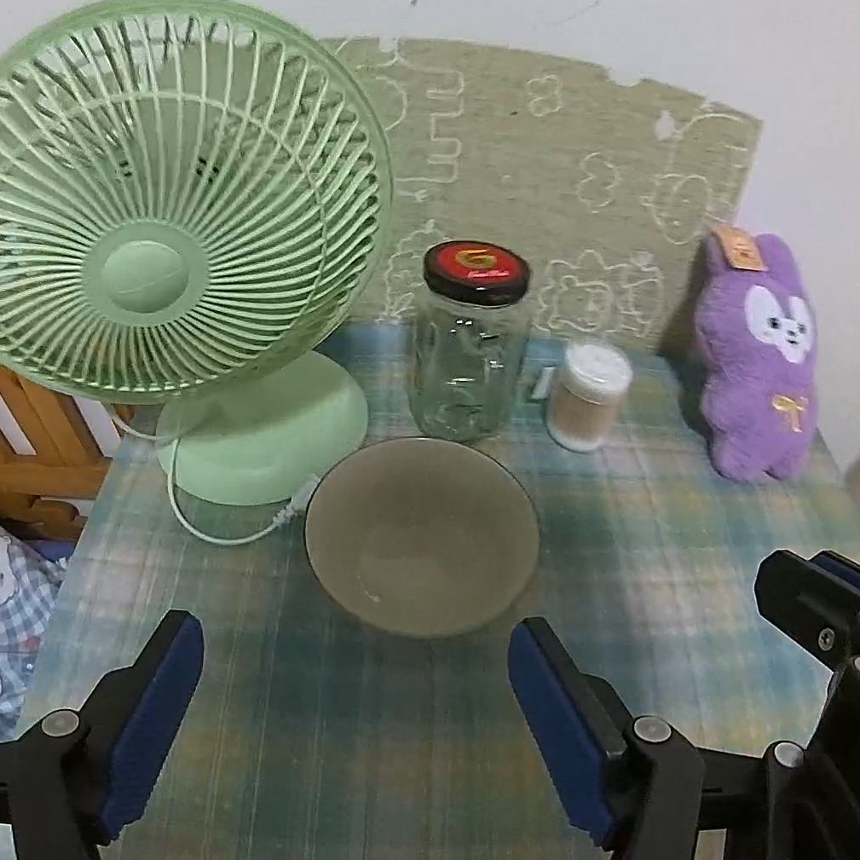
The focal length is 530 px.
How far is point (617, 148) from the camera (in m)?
0.32
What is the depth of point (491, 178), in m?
0.36
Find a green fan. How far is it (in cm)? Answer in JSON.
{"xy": [155, 227], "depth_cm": 16.7}
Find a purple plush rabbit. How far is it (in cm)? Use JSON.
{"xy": [759, 363], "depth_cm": 32.4}
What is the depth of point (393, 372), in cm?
45.3
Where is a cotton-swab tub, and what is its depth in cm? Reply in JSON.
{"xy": [589, 397], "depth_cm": 35.1}
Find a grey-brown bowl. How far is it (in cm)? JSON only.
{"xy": [423, 533], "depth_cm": 31.7}
